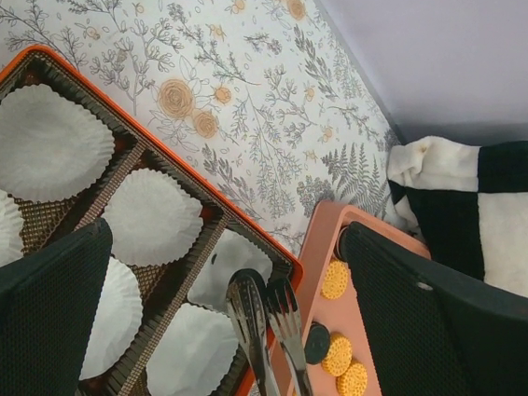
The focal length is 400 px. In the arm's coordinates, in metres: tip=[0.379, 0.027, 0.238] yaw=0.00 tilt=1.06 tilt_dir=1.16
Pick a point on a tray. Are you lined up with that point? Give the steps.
Tray: pixel (42, 232)
Where the gripper would land if lowered straight down: (86, 211)
Gap right in the picture ≈ -0.026 m
Gap up in the picture ≈ -0.018 m
Picture right, in the arm's axes = (cos(yaw), sin(yaw)) = (cos(0.00), sin(0.00)) = (1.000, 0.000)
Picture up, in the arm's axes = (-sin(yaw), cos(yaw)) = (0.000, 1.000)
Move = gap right × picture right + gap up × picture up = -0.026 × (1.000, 0.000) + (-0.018) × (0.000, 1.000) = (-0.026, -0.018) m
New position = tip + move = (0.379, 0.027) + (-0.026, -0.018) = (0.353, 0.009) m
Length of the move = √((-0.026)² + (-0.018)²) = 0.032 m
Lined up (within 0.02 m)? 0.032 ≥ 0.02, so no
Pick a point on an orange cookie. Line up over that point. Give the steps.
Orange cookie: pixel (336, 277)
Where the gripper would land if lowered straight down: (86, 211)
Gap right in the picture ≈ 0.293 m
Gap up in the picture ≈ -0.084 m
Picture right, in the arm's axes = (cos(yaw), sin(yaw)) = (cos(0.00), sin(0.00)) = (1.000, 0.000)
Picture up, in the arm's axes = (-sin(yaw), cos(yaw)) = (0.000, 1.000)
Move = gap right × picture right + gap up × picture up = 0.293 × (1.000, 0.000) + (-0.084) × (0.000, 1.000) = (0.293, -0.084) m
New position = tip + move = (0.379, 0.027) + (0.293, -0.084) = (0.672, -0.057) m
Length of the move = √(0.293² + (-0.084)²) = 0.305 m
Lined up to begin with (within 0.02 m)? 0.305 ≥ 0.02, so no
